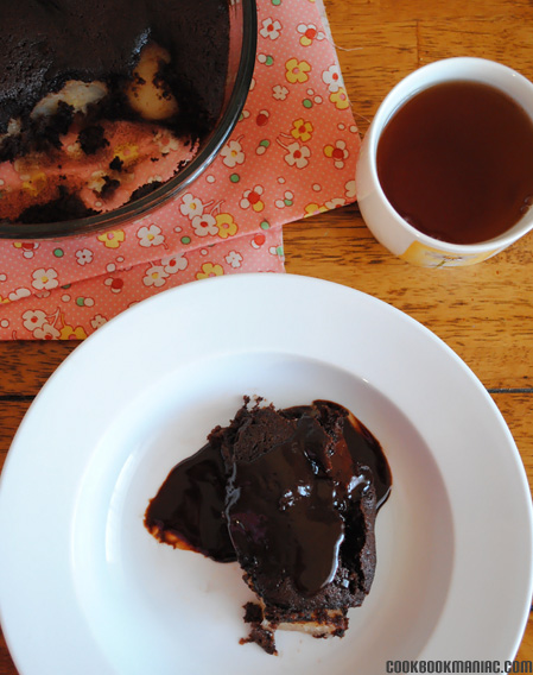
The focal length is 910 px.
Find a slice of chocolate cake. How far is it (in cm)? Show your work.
Location: (298, 517)
Edges: (281, 410), (317, 636)
Size in the image = √((317 − 281)² + (636 − 410)²) = 229 px
Real size ≈ 9.9 cm
Distance from the camera = focal length × real size ÷ size in the image = 910 × 9.9 ÷ 229 = 39.3 cm
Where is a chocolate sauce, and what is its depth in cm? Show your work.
Location: (278, 497)
Edges: (150, 530), (387, 466)
Size in the image = √((387 − 150)² + (530 − 466)²) = 245 px
Real size ≈ 10.8 cm
Distance from the camera = focal length × real size ÷ size in the image = 910 × 10.8 ÷ 245 = 40.1 cm
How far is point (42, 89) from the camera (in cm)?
42.7
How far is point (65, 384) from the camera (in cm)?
38.9
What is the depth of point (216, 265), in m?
0.438
